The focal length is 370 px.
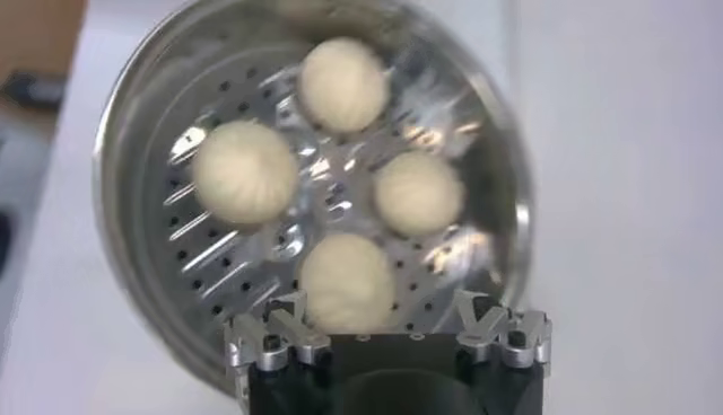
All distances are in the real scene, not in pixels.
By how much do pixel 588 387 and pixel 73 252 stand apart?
1.960ft

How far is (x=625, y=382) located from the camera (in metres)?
0.417

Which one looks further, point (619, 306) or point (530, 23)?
point (530, 23)

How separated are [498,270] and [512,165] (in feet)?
0.285

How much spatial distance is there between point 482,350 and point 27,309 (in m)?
0.408

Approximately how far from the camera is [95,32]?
0.403 m

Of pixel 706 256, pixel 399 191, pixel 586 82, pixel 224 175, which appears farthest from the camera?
pixel 586 82

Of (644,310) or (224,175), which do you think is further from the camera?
(644,310)

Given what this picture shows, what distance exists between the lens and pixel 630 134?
0.443 metres

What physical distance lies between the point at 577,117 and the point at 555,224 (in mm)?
152

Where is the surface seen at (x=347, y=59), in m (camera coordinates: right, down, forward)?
(-0.013, -0.116, 0.277)

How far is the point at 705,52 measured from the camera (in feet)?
1.241

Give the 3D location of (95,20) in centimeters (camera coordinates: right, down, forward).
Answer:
(-29.6, -21.3, 40.6)

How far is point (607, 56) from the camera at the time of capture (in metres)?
0.481

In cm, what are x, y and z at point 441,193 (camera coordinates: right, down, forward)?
(5.9, -1.6, 28.8)

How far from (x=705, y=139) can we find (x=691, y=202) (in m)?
0.064

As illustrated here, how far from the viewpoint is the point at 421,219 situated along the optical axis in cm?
28.9

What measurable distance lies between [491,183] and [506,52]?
364 mm

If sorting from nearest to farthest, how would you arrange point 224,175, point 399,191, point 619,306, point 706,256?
point 224,175, point 399,191, point 706,256, point 619,306

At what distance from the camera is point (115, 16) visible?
0.414 metres

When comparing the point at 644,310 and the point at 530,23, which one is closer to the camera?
the point at 644,310

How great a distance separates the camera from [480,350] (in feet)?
0.486

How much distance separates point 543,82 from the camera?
0.559m
